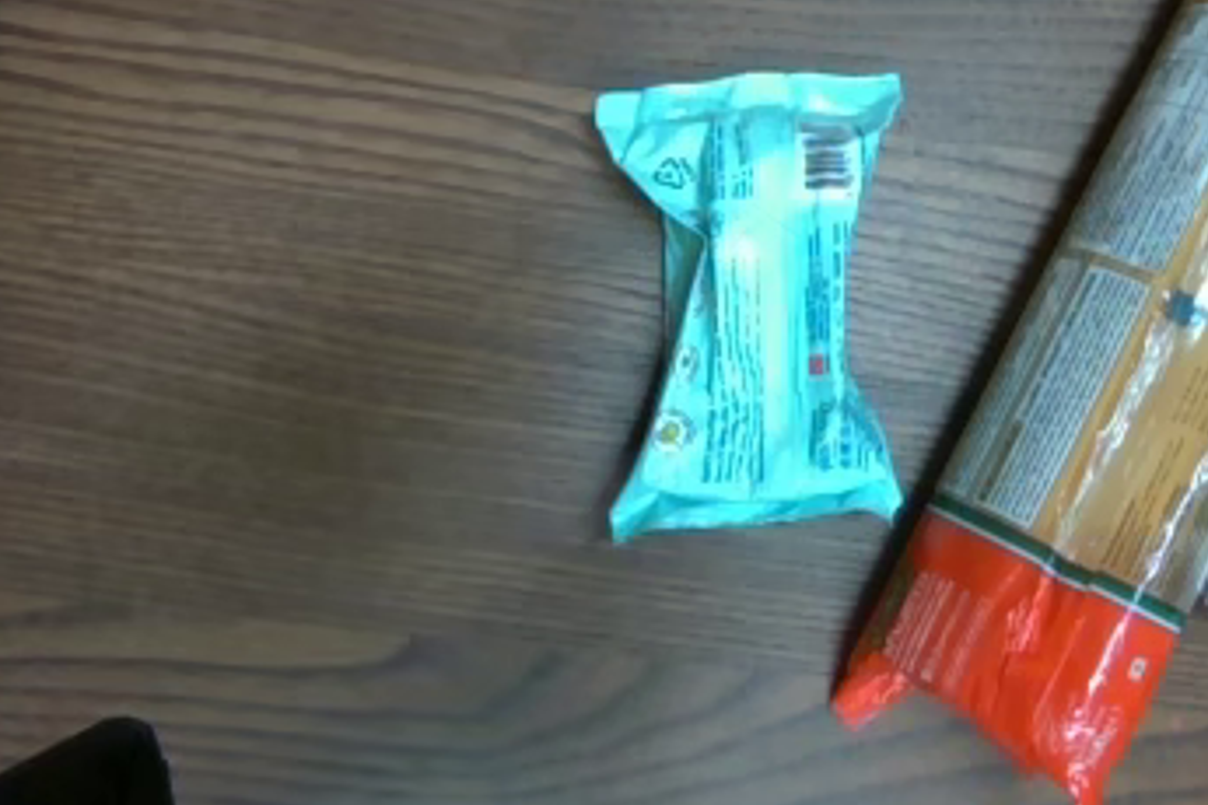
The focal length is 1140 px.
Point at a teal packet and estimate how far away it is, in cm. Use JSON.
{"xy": [751, 148], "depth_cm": 30.3}
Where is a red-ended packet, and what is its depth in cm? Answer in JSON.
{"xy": [1062, 551], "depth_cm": 29.8}
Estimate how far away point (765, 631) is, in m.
0.34
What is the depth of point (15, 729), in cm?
31.4
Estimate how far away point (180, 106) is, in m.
0.32
